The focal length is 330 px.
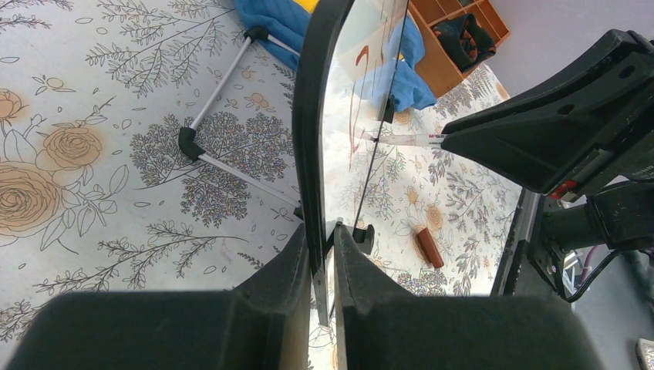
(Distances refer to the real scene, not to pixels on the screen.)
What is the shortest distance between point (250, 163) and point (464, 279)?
0.872ft

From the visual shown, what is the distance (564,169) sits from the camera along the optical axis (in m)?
0.223

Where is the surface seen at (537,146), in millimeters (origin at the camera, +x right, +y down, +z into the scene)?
(143, -29, 226)

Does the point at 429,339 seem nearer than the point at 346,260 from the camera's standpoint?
Yes

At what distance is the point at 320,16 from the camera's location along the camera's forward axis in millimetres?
83

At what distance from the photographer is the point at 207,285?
0.692 ft

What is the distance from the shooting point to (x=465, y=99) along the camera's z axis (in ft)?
1.783

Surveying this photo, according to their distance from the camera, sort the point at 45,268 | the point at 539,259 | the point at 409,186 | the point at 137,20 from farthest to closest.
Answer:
the point at 539,259 → the point at 409,186 → the point at 137,20 → the point at 45,268

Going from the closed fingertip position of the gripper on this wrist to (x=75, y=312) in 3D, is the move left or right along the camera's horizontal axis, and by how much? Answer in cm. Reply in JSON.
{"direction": "left", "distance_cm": 2.3}

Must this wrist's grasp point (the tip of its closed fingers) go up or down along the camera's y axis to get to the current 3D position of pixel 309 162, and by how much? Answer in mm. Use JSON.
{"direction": "up", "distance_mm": 26}

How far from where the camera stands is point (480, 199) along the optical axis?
451 millimetres

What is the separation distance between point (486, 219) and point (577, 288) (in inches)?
8.78

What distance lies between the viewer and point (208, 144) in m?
0.248

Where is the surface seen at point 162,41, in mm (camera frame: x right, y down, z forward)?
(-130, -115, 257)

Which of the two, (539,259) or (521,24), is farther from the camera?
(521,24)

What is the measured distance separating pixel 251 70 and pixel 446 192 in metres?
0.267

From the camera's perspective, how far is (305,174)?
9.1cm

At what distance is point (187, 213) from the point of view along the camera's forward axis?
0.220 metres

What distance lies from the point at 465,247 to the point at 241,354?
15.76 inches

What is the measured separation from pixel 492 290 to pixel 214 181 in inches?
13.35

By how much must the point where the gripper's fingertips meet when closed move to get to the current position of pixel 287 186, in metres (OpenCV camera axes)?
(-0.032, -0.021, 0.125)

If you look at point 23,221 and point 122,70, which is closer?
point 23,221

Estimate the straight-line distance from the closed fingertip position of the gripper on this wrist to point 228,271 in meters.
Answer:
0.104

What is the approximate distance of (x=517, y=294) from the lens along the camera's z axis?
41.0cm

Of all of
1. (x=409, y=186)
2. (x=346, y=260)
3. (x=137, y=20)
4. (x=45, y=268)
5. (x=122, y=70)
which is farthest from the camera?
(x=409, y=186)

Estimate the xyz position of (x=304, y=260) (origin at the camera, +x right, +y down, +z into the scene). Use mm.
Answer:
(-7, 21, 98)

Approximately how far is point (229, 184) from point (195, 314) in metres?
0.222
